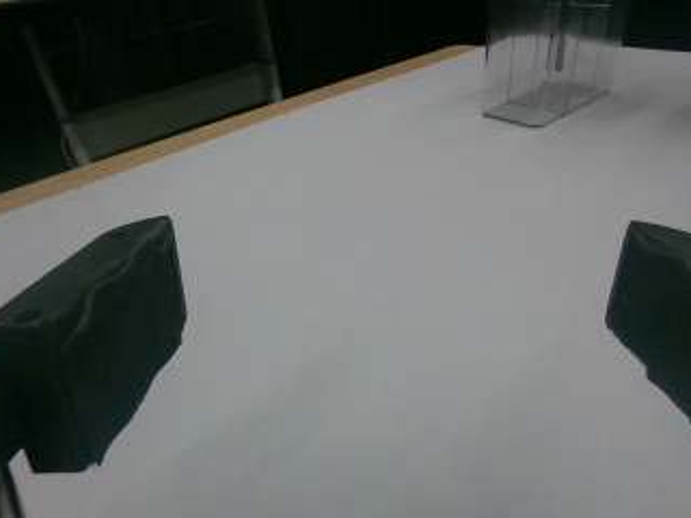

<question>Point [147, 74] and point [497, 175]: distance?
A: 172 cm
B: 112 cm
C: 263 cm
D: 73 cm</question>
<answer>A</answer>
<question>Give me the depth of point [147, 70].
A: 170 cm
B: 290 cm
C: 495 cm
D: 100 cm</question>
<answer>A</answer>
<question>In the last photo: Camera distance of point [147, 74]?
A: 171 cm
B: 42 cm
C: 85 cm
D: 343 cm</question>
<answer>A</answer>
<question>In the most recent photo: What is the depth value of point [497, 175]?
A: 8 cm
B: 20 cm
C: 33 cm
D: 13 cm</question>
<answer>C</answer>
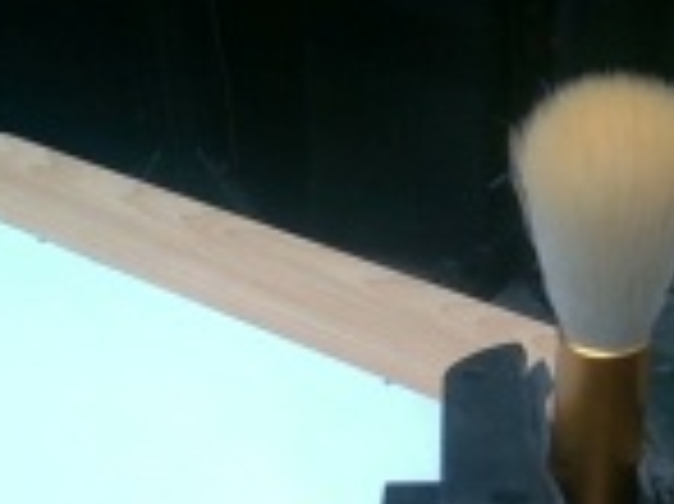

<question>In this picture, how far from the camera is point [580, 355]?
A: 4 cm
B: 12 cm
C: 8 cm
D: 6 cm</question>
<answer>C</answer>
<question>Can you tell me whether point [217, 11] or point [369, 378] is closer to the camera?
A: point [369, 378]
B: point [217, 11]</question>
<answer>A</answer>
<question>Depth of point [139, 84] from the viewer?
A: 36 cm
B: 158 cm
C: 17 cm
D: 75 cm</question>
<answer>B</answer>
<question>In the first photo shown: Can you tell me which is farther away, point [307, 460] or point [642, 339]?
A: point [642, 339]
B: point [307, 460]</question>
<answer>B</answer>
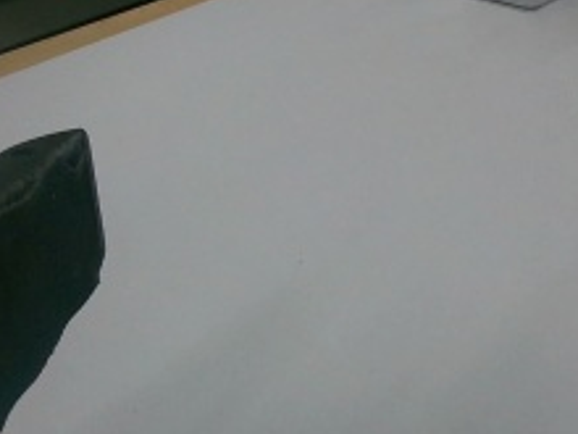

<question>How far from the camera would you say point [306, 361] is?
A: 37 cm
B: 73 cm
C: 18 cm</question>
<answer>C</answer>
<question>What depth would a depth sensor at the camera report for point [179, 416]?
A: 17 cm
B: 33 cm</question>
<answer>A</answer>
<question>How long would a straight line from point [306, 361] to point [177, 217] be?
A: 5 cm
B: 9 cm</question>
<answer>B</answer>
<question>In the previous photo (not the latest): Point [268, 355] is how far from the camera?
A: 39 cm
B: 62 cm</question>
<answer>A</answer>
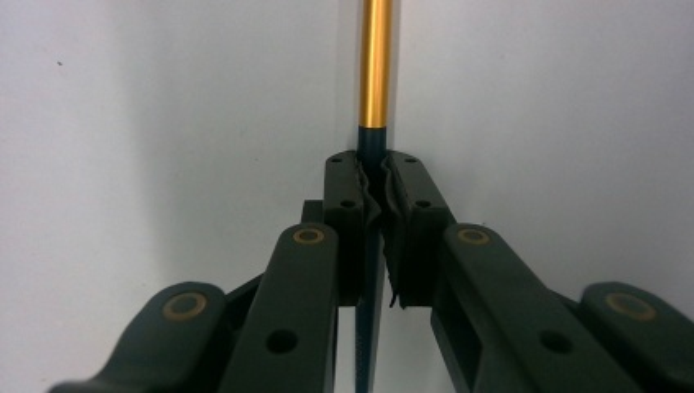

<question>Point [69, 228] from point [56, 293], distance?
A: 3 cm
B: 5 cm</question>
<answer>A</answer>
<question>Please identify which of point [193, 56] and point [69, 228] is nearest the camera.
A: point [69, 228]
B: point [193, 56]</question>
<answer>B</answer>
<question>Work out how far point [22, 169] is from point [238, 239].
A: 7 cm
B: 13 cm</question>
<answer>A</answer>
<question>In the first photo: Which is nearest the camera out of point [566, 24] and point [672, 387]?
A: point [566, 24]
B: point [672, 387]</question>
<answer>B</answer>
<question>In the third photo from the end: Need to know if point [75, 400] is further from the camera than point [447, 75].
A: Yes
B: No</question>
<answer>B</answer>
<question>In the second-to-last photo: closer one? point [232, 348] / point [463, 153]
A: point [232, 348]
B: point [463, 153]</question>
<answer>A</answer>
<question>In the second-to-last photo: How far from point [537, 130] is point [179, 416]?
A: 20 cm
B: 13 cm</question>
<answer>A</answer>
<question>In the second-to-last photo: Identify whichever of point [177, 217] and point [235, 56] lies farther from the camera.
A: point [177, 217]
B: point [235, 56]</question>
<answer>B</answer>
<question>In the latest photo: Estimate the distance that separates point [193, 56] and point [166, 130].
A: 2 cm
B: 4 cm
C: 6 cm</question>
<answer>A</answer>
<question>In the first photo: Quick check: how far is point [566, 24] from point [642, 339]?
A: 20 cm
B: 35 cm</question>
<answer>B</answer>
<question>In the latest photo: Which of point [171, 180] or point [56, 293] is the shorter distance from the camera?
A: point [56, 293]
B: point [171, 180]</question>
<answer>B</answer>
